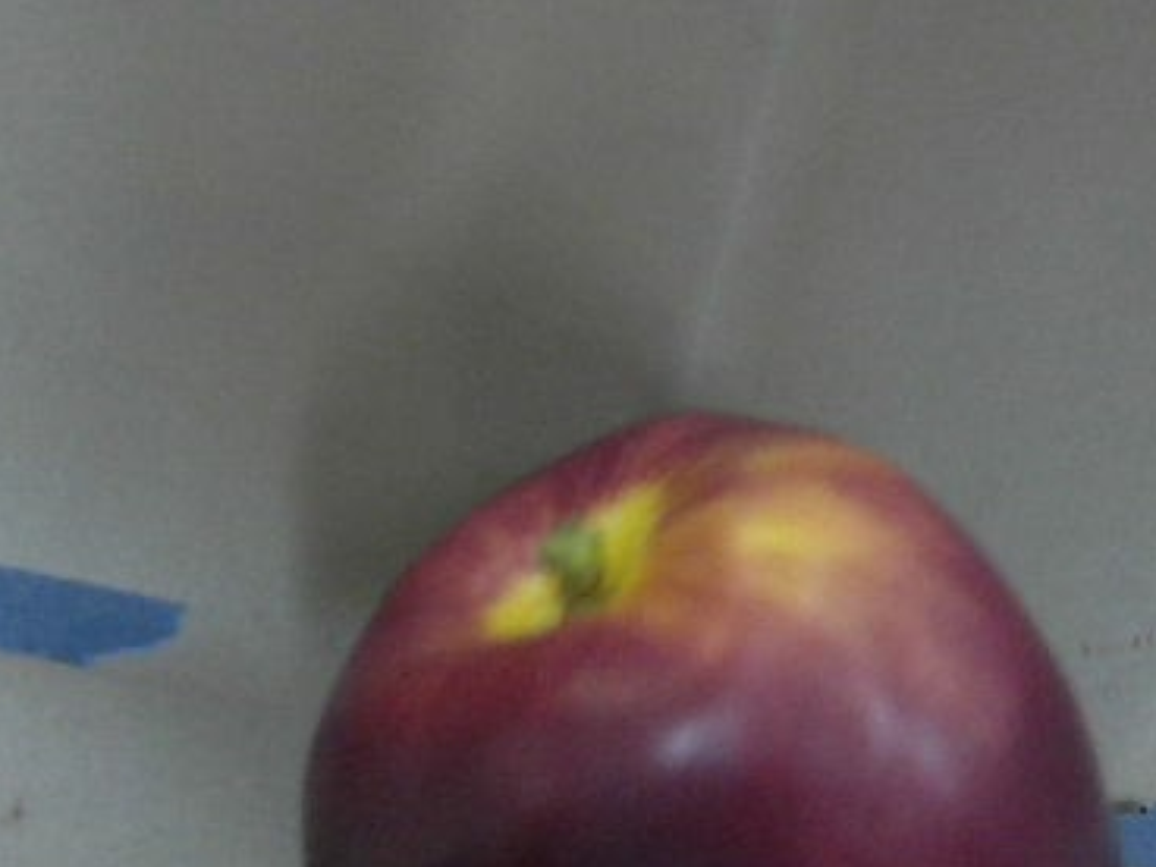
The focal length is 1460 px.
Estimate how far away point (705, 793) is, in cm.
12.3
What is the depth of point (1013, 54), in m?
0.171
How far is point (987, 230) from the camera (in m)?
0.175
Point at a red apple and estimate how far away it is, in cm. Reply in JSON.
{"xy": [714, 837], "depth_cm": 12.3}
